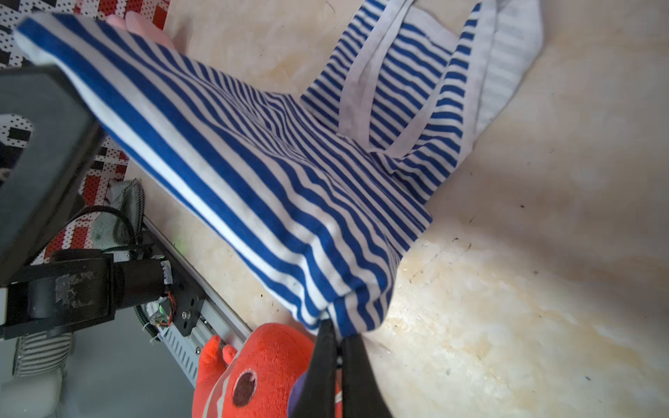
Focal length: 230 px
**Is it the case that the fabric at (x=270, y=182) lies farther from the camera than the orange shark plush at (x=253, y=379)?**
No

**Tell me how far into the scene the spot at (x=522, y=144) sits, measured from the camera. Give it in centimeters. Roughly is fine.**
18 cm

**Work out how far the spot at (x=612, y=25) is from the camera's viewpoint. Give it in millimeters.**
157 mm

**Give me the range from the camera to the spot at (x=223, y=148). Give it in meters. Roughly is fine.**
0.08 m

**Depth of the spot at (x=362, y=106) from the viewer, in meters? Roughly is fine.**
0.24 m

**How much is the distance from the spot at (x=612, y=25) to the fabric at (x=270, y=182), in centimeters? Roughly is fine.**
24 cm

